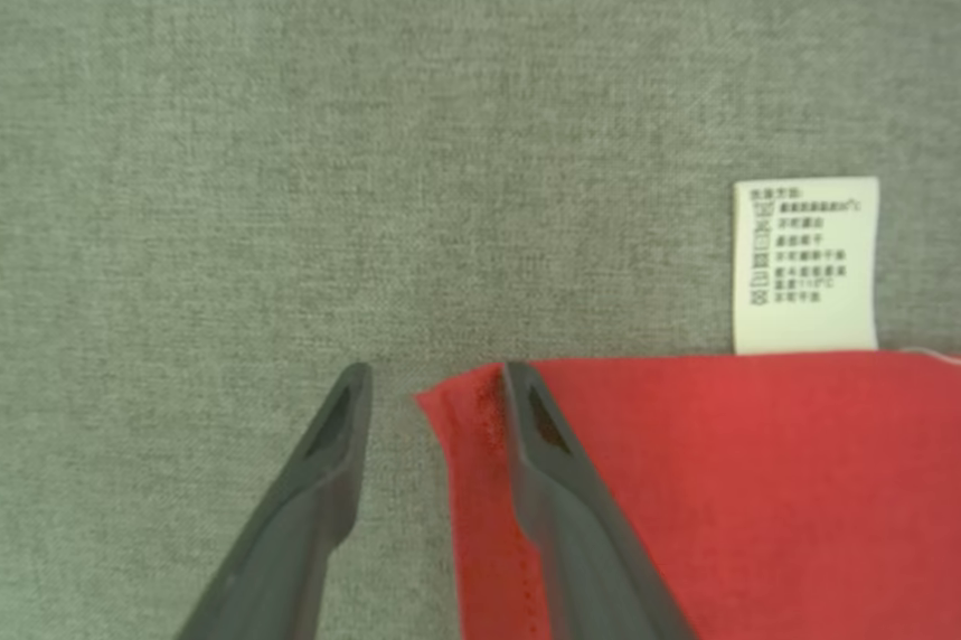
camera-to-white care label distance = 4 inches
the white care label physical width = 1 inch
the red garment depth estimate = 4 inches
